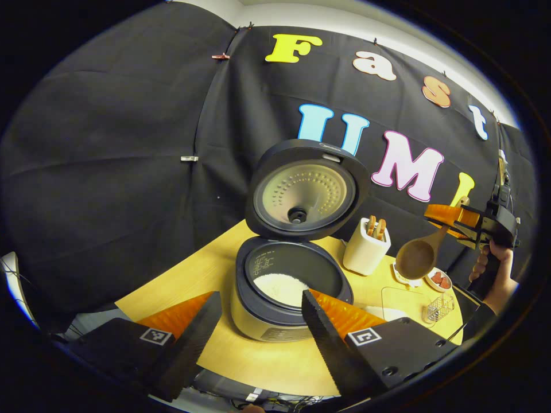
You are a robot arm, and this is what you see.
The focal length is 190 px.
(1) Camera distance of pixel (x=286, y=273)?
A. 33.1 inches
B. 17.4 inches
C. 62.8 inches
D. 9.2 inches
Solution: B
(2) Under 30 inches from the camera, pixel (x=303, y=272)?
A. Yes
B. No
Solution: A
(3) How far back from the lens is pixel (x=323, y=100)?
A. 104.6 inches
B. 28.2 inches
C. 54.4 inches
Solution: B
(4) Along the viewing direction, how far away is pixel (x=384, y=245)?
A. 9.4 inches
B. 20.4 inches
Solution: B
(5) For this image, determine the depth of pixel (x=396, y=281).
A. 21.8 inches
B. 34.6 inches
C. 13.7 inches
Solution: A
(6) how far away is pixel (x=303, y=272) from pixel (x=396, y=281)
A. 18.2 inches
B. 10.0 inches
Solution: A
